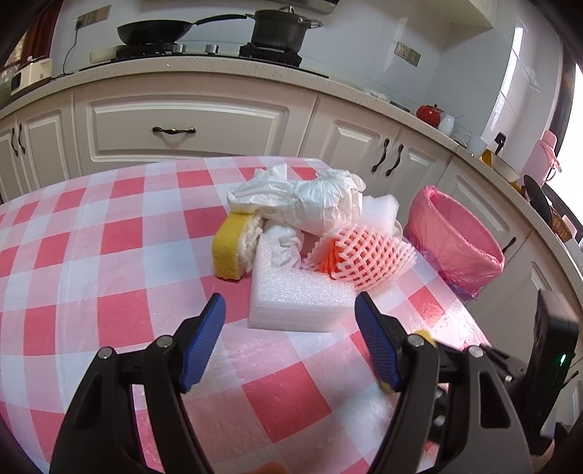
| larger camera distance the spot at pixel [171, 223] or the spot at pixel [303, 305] | The spot at pixel [171, 223] |
| far object the spot at pixel [249, 256] vs the spot at pixel [417, 290] | The spot at pixel [417, 290] |
| the spot at pixel [233, 177] z distance from camera | 366 millimetres |
| direct distance the spot at pixel [233, 177]–the spot at pixel [171, 223] | 151 millimetres |
| z offset the spot at pixel [450, 261] from the spot at pixel [133, 216] | 75 millimetres |
